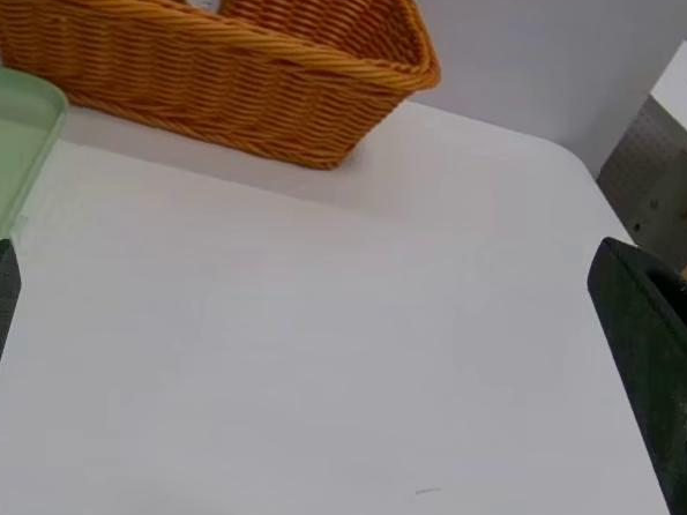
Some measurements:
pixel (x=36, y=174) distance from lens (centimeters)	38.7
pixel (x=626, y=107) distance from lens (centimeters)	68.2
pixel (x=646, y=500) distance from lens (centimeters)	35.3
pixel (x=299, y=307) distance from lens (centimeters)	37.9
